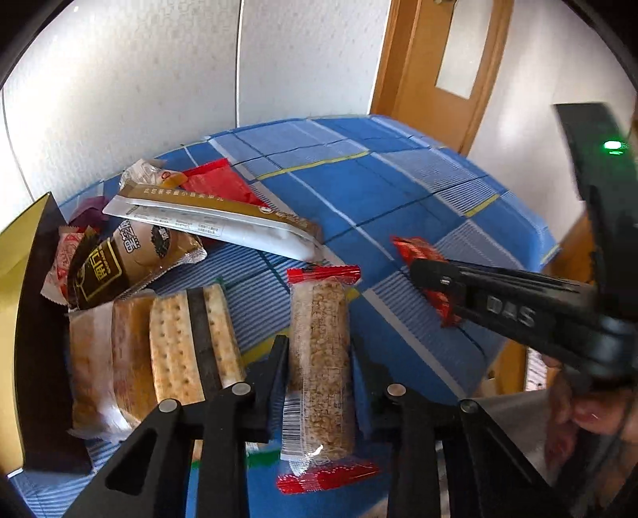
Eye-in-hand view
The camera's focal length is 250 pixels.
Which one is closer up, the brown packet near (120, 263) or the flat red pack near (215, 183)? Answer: The brown packet near (120, 263) and the flat red pack near (215, 183) differ in depth, and the closer of them is the brown packet.
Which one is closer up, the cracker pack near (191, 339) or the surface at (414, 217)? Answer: The cracker pack near (191, 339) and the surface at (414, 217) differ in depth, and the closer of them is the cracker pack near (191, 339).
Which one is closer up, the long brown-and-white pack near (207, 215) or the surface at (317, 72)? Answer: The long brown-and-white pack near (207, 215) and the surface at (317, 72) differ in depth, and the closer of them is the long brown-and-white pack near (207, 215).
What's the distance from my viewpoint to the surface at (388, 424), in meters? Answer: In this image, the depth of the surface at (388, 424) is roughly 0.064 meters.
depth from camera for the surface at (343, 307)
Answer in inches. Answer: The distance from the camera to the surface at (343, 307) is 4.6 inches.
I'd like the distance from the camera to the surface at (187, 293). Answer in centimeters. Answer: From the lens, the surface at (187, 293) is about 12.4 centimeters away.
